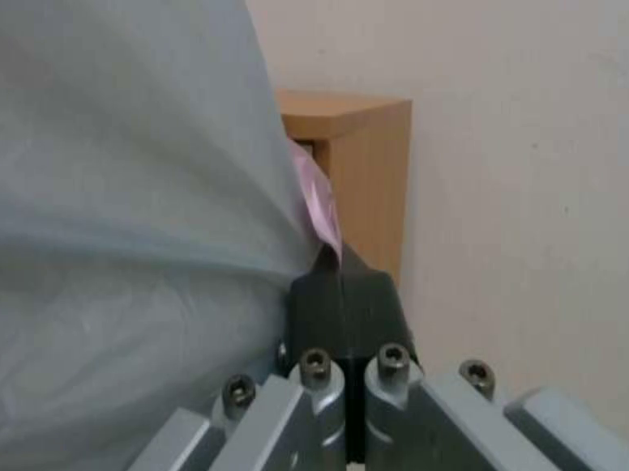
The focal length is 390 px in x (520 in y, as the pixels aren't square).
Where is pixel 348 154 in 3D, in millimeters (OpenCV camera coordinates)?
(27, -48, 318)

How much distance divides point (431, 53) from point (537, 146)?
17.4 cm

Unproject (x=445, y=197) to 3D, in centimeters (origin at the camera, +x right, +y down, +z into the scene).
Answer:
(20.0, -4.3, 60.8)

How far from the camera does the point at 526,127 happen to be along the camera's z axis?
546mm

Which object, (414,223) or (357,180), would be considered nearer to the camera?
(357,180)

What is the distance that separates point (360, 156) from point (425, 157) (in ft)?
0.937

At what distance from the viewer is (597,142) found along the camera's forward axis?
520mm

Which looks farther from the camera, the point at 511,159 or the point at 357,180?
the point at 511,159

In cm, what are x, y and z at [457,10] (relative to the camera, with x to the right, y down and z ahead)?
(19.8, -23.4, 54.6)

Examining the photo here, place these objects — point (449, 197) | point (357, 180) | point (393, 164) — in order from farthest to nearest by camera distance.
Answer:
point (449, 197), point (393, 164), point (357, 180)

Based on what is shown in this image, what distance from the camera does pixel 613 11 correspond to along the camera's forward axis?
19.07 inches

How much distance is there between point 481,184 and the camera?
585 millimetres

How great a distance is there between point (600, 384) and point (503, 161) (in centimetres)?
28.6

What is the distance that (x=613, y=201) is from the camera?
0.528 m

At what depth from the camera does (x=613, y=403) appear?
0.586 meters

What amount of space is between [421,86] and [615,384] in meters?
0.429

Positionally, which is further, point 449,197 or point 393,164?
point 449,197

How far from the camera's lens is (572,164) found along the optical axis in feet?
1.757

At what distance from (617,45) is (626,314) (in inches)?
10.71

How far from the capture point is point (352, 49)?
611mm

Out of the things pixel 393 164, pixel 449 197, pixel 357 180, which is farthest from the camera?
pixel 449 197

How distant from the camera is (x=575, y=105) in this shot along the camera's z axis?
520mm

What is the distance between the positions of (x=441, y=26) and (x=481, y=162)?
157mm
